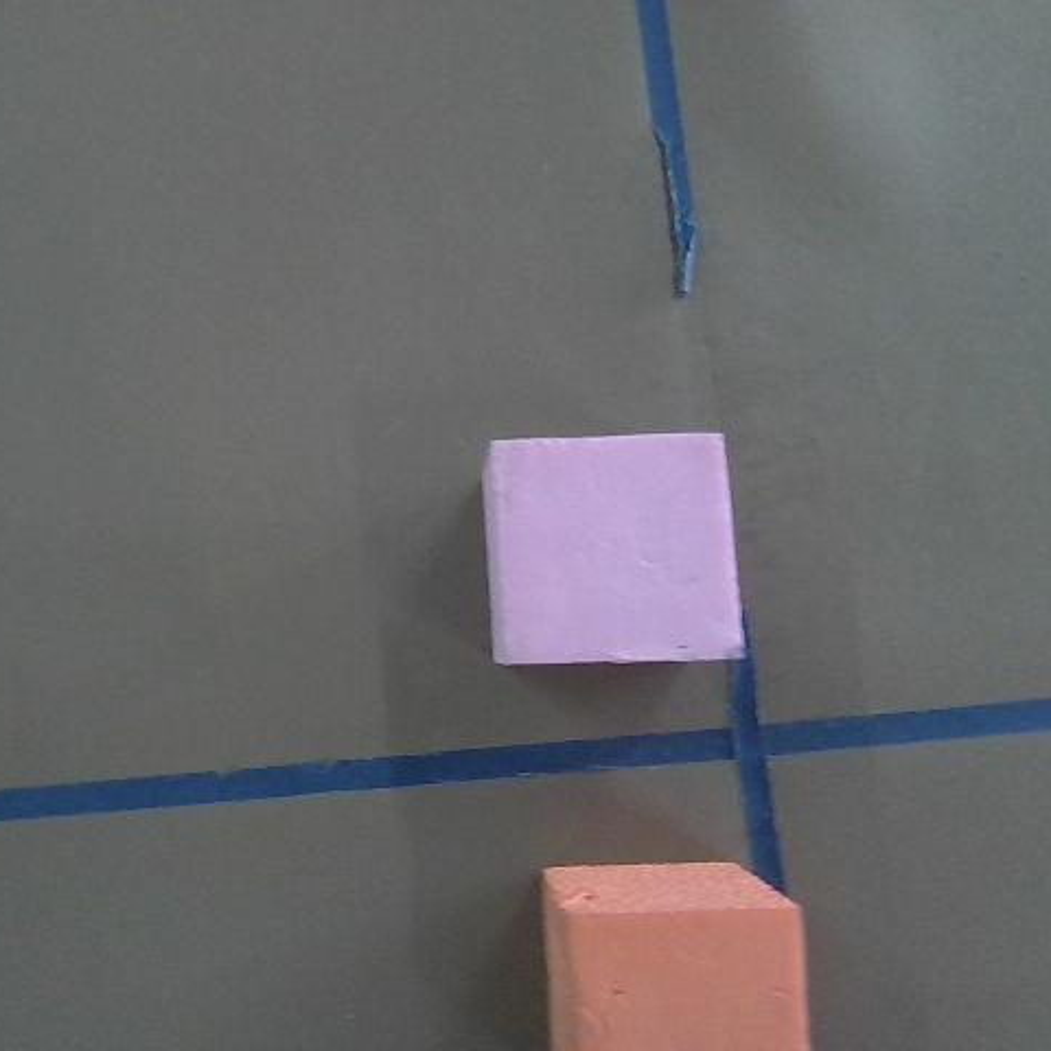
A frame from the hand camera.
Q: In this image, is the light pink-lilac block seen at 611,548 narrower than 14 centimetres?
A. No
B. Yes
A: B.
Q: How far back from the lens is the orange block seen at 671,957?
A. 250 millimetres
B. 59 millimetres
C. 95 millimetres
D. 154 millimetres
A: A.
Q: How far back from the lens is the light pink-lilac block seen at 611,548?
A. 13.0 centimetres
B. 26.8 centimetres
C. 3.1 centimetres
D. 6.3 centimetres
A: B.
